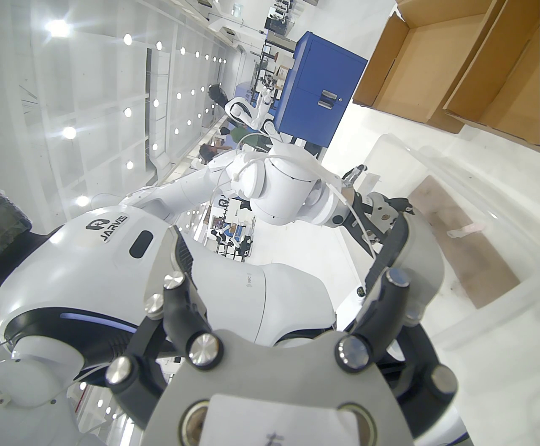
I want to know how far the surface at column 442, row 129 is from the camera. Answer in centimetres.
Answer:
31.9 cm
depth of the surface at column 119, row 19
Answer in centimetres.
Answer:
294.3 cm
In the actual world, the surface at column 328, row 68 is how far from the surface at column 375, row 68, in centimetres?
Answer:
92.8 cm
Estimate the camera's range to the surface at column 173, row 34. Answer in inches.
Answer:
169.2 in
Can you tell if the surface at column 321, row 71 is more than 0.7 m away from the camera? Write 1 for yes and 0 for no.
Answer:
1
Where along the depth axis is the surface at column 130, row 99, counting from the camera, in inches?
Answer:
147.9 in
